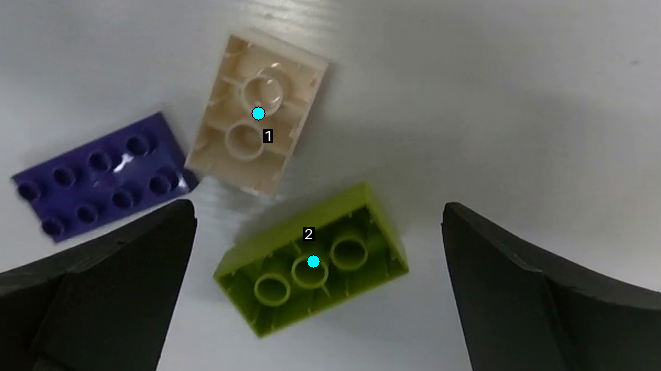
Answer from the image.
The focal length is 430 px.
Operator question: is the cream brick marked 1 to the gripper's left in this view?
Yes
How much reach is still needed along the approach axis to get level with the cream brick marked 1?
0.7 inches
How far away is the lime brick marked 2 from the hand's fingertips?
0.9 inches
